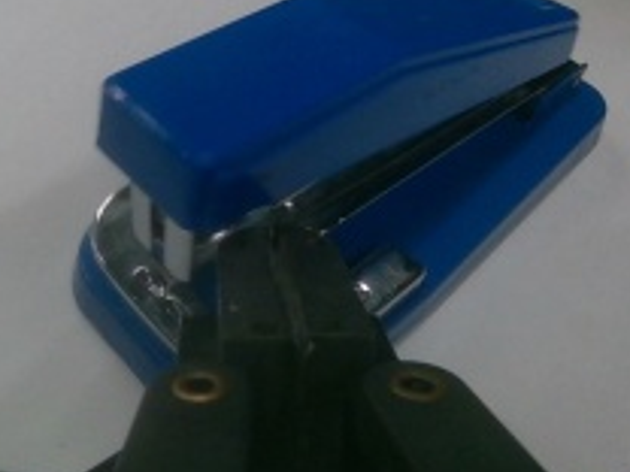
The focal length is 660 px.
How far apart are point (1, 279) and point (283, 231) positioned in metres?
0.07

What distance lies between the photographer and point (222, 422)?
6.2 cm

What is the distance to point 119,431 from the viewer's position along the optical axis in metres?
0.11

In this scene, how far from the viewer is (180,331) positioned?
0.09 metres

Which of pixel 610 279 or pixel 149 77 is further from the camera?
pixel 610 279

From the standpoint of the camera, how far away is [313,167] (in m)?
0.09

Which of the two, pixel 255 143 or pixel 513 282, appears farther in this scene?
pixel 513 282

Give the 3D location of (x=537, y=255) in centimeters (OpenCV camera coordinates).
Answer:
(4.8, 0.4, 15.6)

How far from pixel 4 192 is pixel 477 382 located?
110 mm

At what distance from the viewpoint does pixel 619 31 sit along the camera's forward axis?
0.718 feet

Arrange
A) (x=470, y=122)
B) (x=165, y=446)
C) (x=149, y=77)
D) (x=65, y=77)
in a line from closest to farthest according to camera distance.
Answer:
(x=165, y=446), (x=149, y=77), (x=470, y=122), (x=65, y=77)

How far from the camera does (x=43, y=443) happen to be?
0.11 meters

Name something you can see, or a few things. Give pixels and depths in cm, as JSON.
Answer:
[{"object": "stapler", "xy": [352, 92], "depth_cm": 9.5}]

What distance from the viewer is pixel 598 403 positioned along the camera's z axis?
13.4cm

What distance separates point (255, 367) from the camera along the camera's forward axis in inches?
2.94

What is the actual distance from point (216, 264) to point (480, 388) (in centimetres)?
6.7

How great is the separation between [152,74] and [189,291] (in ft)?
0.11

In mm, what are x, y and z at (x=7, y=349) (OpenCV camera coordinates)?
(-59, 22, 119)
